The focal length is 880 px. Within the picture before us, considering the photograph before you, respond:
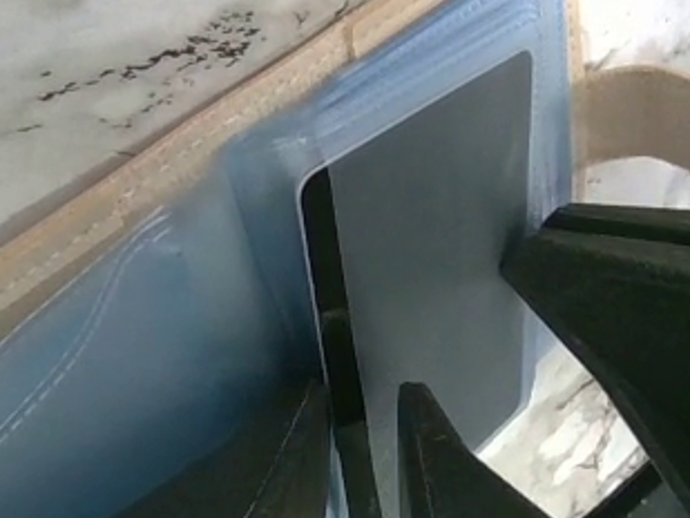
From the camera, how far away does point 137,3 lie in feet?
0.345

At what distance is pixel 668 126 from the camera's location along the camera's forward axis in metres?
0.180

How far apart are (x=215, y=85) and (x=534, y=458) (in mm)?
162

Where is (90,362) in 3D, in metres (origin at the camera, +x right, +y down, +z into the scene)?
(-0.033, 0.014, 0.115)

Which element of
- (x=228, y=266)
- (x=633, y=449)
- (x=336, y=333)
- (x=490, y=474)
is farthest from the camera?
(x=633, y=449)

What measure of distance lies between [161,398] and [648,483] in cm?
28.1

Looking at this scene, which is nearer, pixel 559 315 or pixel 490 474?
pixel 490 474

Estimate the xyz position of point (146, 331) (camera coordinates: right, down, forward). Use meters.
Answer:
(-0.027, 0.010, 0.120)

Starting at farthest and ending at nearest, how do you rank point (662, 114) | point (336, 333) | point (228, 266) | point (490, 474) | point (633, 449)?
point (633, 449), point (662, 114), point (336, 333), point (228, 266), point (490, 474)

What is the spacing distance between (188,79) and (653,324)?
8.7cm

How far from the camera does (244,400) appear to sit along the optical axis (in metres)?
0.139

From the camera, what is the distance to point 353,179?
13.8 centimetres

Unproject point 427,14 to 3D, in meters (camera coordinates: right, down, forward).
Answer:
(0.013, -0.039, 0.139)

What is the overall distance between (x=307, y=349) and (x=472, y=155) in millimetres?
46

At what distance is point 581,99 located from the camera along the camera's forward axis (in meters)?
0.183

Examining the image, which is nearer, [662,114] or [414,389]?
[414,389]

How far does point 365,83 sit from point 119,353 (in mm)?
53

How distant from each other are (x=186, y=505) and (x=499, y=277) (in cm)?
10.0

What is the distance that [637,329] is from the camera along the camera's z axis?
0.151 metres

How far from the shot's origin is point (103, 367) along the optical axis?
0.117 meters

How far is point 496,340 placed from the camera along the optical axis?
18.5cm

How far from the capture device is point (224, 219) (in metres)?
0.124

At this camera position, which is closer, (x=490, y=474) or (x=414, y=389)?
(x=490, y=474)
